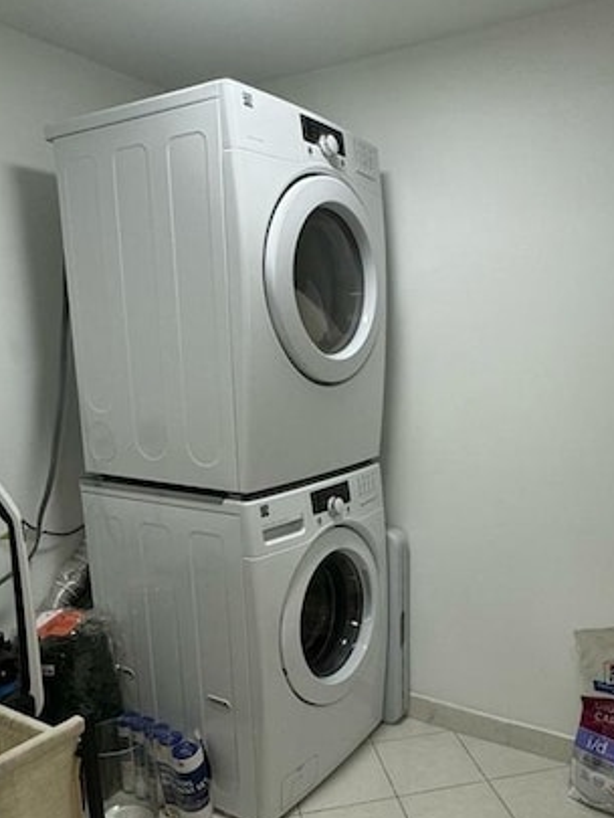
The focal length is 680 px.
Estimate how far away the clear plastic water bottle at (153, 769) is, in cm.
185.8
